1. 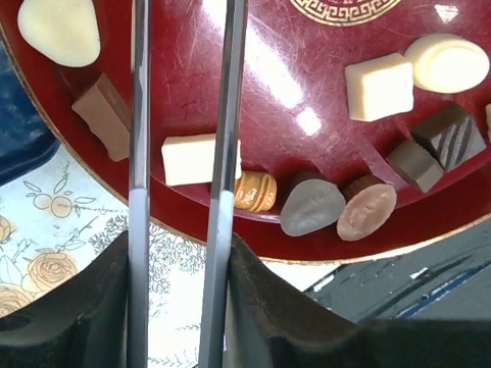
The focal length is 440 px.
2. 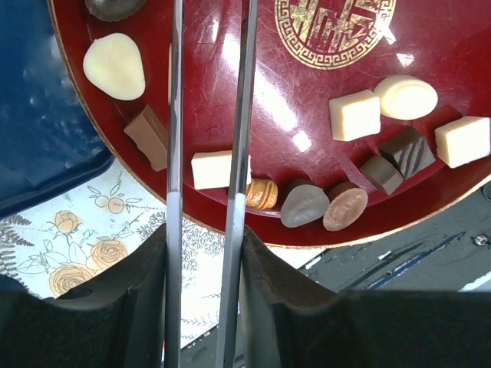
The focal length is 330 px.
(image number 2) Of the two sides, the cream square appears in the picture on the right.
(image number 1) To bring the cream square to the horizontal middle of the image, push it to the left.
